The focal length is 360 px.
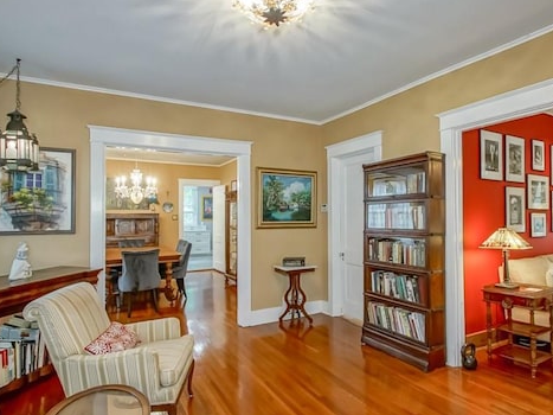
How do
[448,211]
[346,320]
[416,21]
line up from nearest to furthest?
[416,21]
[448,211]
[346,320]

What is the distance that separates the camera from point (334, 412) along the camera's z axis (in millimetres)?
2536

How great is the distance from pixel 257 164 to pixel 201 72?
1.56m

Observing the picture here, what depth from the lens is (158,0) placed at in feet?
7.71

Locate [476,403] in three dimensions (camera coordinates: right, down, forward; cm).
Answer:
(148, 144, 255)

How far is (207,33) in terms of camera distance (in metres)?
2.74

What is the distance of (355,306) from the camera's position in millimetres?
4799

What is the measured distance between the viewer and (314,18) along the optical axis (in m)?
2.49

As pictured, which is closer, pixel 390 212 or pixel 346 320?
pixel 390 212

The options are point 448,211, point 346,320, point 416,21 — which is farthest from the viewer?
point 346,320

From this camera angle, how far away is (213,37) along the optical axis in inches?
110

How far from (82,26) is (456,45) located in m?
2.81

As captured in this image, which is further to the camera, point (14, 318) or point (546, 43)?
point (14, 318)

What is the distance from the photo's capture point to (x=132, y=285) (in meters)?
5.40

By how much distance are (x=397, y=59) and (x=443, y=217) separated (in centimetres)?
148

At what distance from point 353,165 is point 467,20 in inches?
99.8

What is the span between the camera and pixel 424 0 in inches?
88.1

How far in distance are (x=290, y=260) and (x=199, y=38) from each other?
2886 millimetres

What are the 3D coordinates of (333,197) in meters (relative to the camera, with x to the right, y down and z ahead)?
(0.80, -0.14, 5.02)

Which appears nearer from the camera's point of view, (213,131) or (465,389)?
(465,389)

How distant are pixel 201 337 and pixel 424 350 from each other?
247cm

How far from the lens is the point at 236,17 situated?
8.25 feet

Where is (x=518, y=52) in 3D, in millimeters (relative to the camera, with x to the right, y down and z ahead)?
(1888, -1205, 2704)
